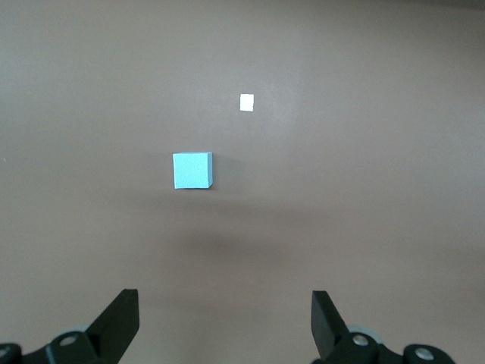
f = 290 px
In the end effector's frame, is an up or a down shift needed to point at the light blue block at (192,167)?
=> Up
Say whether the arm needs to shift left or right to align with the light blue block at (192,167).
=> Left!
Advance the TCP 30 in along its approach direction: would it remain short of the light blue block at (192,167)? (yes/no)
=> No
